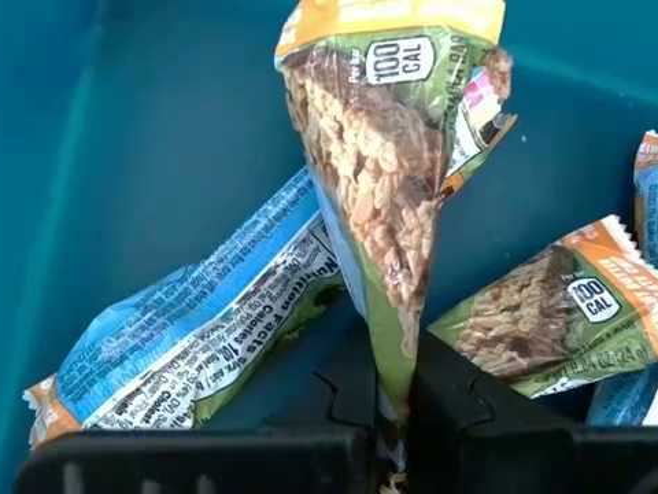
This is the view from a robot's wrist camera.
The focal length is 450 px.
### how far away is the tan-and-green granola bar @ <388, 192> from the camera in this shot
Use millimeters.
78

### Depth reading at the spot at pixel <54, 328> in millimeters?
115

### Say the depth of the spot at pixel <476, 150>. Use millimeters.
104

